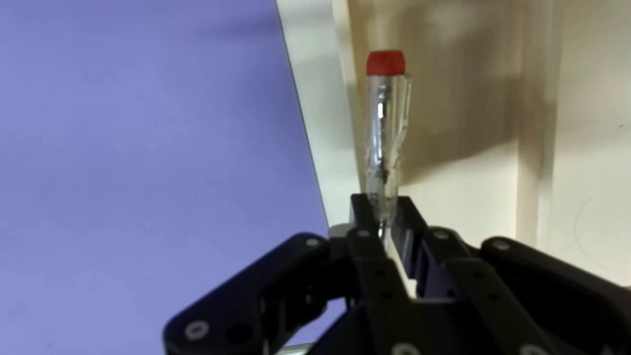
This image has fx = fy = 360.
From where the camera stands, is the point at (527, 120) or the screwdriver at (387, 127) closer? The screwdriver at (387, 127)
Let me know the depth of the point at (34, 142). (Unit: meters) 0.202 meters
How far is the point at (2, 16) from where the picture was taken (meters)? 0.176 meters
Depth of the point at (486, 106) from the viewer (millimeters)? 190 millimeters
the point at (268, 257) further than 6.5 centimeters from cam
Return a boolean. True
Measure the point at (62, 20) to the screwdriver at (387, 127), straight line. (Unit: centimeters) 16.6 centimeters
